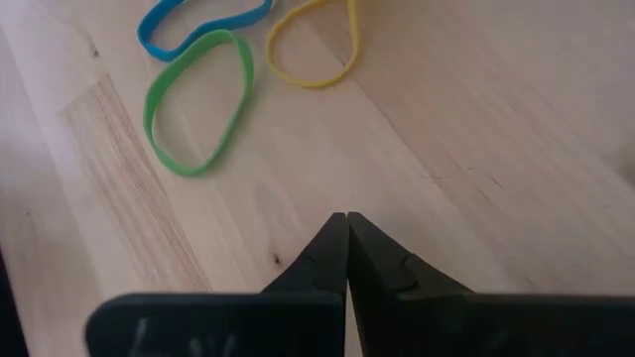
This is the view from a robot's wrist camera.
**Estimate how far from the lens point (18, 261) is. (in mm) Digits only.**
152

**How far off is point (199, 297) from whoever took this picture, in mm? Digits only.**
35

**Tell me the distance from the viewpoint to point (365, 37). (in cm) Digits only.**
13

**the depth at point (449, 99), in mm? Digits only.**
117

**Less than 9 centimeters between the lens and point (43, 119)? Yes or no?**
no

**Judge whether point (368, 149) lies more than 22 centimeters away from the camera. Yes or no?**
no

